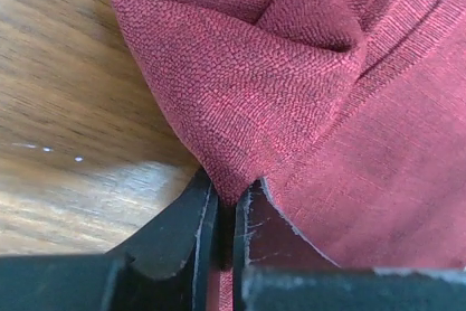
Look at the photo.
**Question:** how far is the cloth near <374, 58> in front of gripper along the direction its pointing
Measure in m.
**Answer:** Approx. 0.035 m

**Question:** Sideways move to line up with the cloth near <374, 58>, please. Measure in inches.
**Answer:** 2.0 in right

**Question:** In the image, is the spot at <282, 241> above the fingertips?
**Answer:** No

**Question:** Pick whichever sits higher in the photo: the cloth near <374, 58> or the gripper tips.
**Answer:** The cloth near <374, 58>

